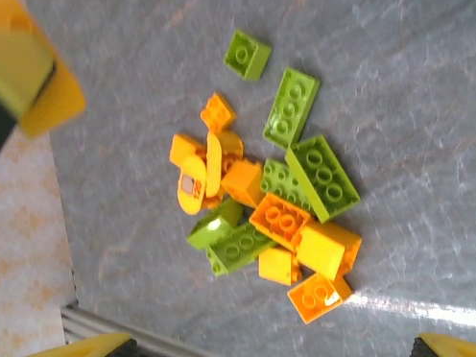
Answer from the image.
If the gripper ignored the item closer to the image's bottom edge, which of the lime green brick at (236,249) or the lime green lego at (247,55) would it pick?
the lime green lego
With a gradient filter shading the lower part of the frame, which of the lime green lego at (247,55) or the lime green brick at (236,249) receives heavier shading?
the lime green brick
